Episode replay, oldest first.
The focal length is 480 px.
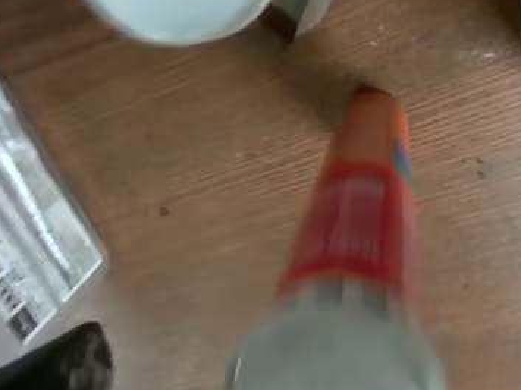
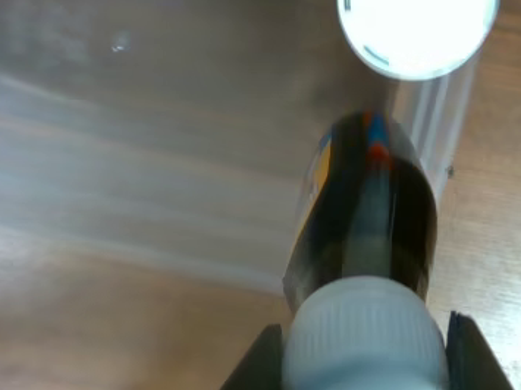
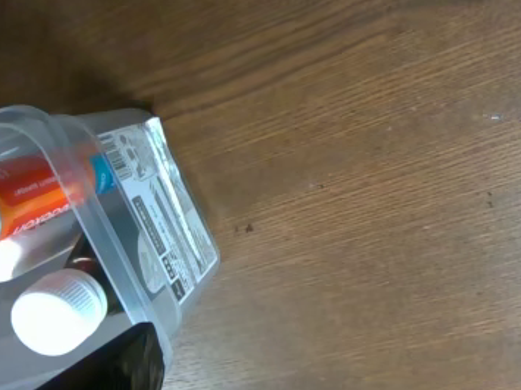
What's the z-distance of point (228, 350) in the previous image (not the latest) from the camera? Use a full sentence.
The camera is separated from point (228, 350) in the previous image (not the latest) by 30.9 centimeters.

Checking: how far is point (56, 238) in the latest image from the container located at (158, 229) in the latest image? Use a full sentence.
As the crow flies, point (56, 238) in the latest image to the container located at (158, 229) in the latest image is 4.5 centimeters.

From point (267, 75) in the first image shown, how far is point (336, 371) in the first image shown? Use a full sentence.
The distance from point (267, 75) in the first image shown to point (336, 371) in the first image shown is 14.2 centimeters.

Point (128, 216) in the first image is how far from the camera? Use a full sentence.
The distance between the lens and point (128, 216) in the first image is 23.6 centimeters.

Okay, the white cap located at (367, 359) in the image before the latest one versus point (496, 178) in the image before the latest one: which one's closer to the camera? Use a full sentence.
Of the white cap located at (367, 359) in the image before the latest one and point (496, 178) in the image before the latest one, the camera is closer to the white cap located at (367, 359) in the image before the latest one.

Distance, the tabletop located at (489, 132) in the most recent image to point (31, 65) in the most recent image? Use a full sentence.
The distance of the tabletop located at (489, 132) in the most recent image from point (31, 65) in the most recent image is about 27.0 centimeters.

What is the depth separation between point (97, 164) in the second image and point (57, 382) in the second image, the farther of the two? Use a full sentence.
The distance from the camera to point (57, 382) in the second image exceeds that to point (97, 164) in the second image by 5.6 centimeters.

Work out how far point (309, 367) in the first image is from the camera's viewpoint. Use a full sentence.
The camera is separated from point (309, 367) in the first image by 6.6 centimeters.

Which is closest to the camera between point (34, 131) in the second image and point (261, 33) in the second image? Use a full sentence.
Between point (34, 131) in the second image and point (261, 33) in the second image, the one that comes first in depth is point (261, 33) in the second image.

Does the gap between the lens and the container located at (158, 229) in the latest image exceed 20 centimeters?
Yes.

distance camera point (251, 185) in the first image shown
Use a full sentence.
Looking through the camera, point (251, 185) in the first image shown is about 21.2 centimeters away.

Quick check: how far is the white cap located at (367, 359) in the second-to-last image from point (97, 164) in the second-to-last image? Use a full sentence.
Between the white cap located at (367, 359) in the second-to-last image and point (97, 164) in the second-to-last image, the distance is 24.6 centimeters.

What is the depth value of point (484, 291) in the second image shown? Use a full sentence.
By my estimate, point (484, 291) in the second image shown is 25.9 centimeters from the camera.

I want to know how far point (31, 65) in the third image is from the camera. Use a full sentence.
Relative to the camera, point (31, 65) in the third image sits at a depth of 30.7 centimeters.

